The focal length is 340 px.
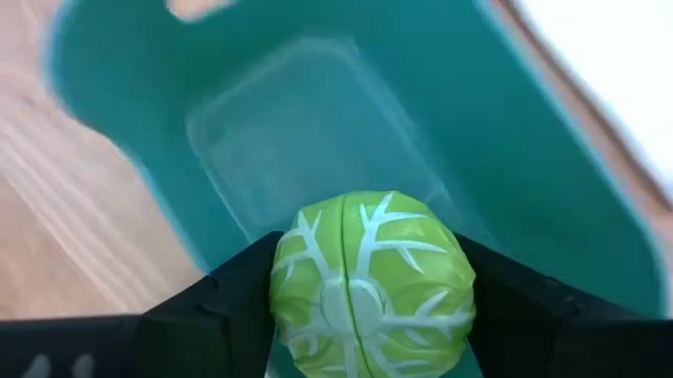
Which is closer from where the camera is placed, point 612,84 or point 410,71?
point 410,71

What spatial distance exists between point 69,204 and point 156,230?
0.108 feet

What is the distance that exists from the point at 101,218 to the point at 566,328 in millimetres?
144

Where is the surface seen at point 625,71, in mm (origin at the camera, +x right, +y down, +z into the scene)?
(128, -54, 151)

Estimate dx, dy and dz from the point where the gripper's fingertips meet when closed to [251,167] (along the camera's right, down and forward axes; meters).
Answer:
(-0.044, -0.029, 0.021)

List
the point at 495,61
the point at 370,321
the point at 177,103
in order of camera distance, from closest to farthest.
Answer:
the point at 370,321, the point at 495,61, the point at 177,103

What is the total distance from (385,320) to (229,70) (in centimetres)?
10.8

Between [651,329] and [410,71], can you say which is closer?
[651,329]

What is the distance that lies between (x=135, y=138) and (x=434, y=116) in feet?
0.33

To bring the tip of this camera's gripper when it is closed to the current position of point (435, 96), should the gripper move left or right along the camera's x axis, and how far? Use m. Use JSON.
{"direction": "right", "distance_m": 0.025}

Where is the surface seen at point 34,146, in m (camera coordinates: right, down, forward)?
(-0.114, -0.017, 0.126)

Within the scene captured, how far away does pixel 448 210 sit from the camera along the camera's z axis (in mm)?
136

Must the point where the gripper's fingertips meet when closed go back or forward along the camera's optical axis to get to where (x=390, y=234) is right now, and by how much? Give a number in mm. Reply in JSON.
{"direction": "back", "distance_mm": 35}

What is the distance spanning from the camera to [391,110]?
0.14 meters

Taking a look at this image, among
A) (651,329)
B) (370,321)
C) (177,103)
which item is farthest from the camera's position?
(177,103)

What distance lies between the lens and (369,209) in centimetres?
8.1

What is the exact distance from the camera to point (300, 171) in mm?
132

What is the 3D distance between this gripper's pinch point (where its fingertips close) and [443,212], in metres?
0.04

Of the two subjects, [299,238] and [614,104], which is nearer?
[299,238]

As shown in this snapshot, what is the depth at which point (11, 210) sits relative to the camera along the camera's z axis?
0.400ft

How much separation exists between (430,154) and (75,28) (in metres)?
0.12

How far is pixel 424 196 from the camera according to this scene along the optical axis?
0.444ft

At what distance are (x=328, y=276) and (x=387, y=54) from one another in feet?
0.31

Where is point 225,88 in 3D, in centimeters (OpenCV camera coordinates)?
(-4.4, -4.0, 13.3)

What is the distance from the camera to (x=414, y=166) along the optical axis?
0.450ft

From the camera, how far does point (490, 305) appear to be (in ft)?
0.27

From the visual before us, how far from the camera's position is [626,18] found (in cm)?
15.4
